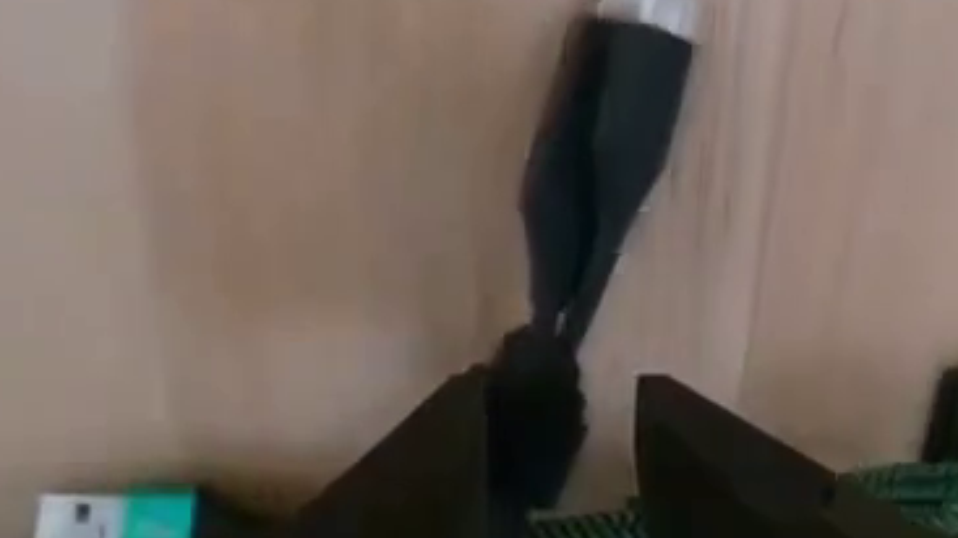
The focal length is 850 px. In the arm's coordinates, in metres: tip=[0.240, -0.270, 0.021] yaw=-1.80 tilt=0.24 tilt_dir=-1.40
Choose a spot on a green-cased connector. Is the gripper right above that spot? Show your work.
Green-cased connector: pixel (118, 531)
Going straight down, the gripper lands at: (522, 359)
Gap right in the image ≈ -0.062 m
Gap up in the image ≈ -0.026 m
Image right, in the arm's axes = (cos(yaw), sin(yaw)) = (cos(-1.80), sin(-1.80)) = (-0.227, -0.974)
Image up, in the arm's axes = (-sin(yaw), cos(yaw)) = (0.974, -0.227)
Move = gap right · image right + gap up · image up = -0.062 · (-0.227, -0.974) + (-0.026) · (0.974, -0.227) = (-0.011, 0.066) m
Goal = tip + move = (0.240, -0.270) + (-0.011, 0.066) = (0.229, -0.204) m
Length of the move = √((-0.011)² + 0.066²) = 0.067 m
Lined up (within 0.02 m)? 0.067 ≥ 0.02, so no
